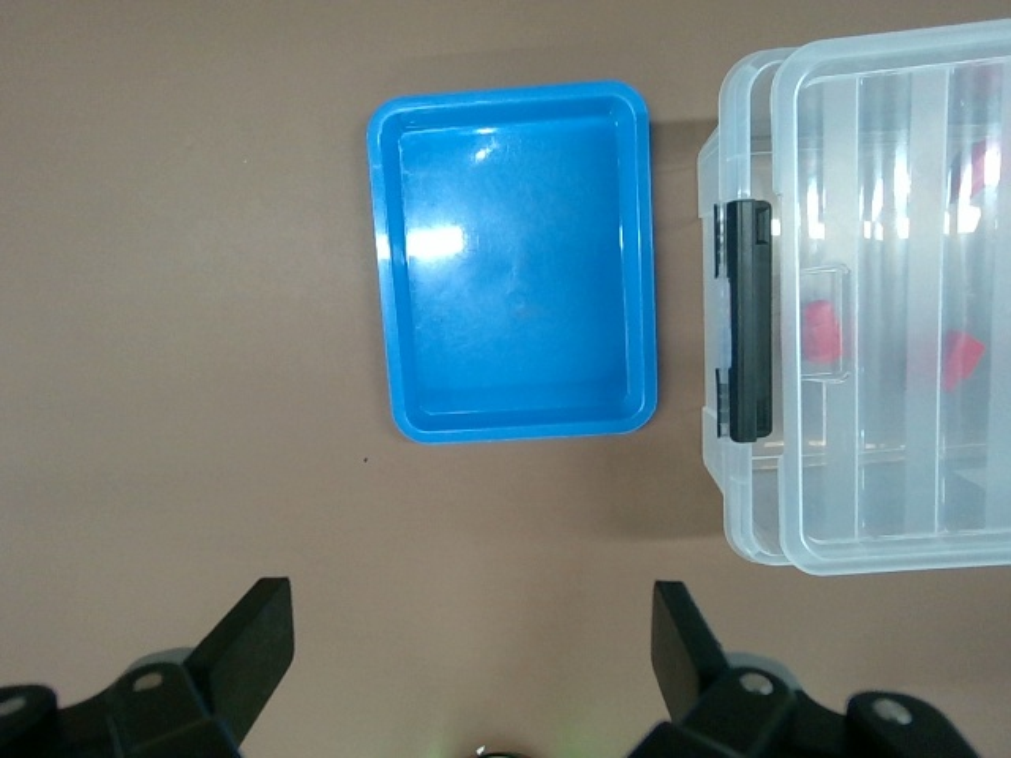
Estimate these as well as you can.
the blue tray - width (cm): 26.6
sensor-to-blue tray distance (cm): 60.6
